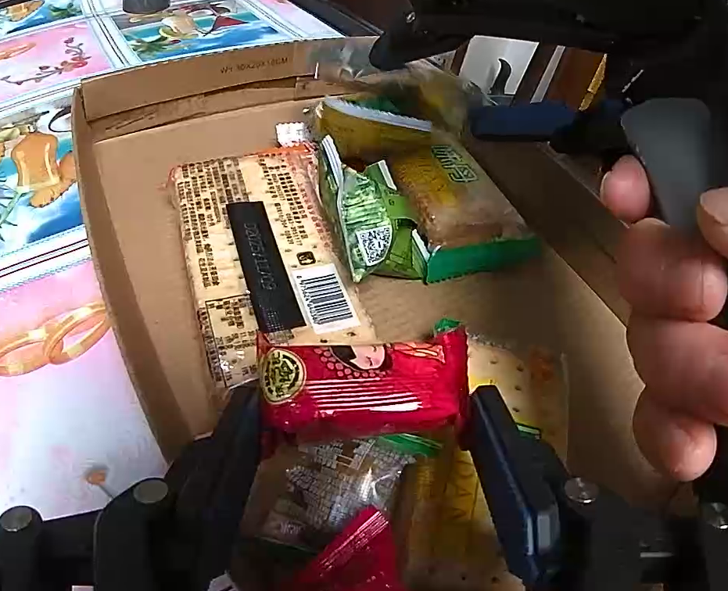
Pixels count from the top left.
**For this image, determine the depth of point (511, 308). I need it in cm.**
20.3

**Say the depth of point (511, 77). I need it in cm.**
129.1

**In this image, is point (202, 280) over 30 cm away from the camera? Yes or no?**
no

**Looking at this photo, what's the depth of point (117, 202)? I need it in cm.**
19.8

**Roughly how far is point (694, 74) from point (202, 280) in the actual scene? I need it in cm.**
15.7

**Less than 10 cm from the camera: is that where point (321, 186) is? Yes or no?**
no

